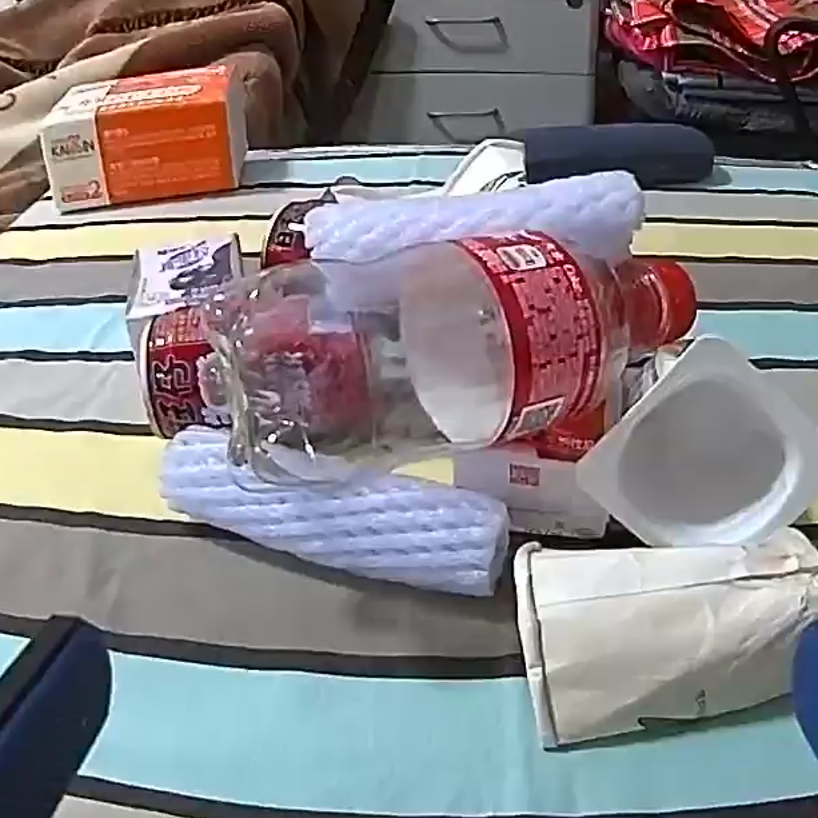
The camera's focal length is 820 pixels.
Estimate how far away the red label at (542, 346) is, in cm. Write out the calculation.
Real span ~ 5.2 cm
Edge pixels: (522, 235), (557, 422)
Span in the image = sqrt((557 - 522)**2 + (422 - 235)**2) = 190 px
Depth = focal length * real span / span in the image = 820 * 5.2 / 190 = 22.4 cm
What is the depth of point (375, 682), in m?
0.215
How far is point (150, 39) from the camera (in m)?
0.860
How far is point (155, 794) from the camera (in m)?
0.182
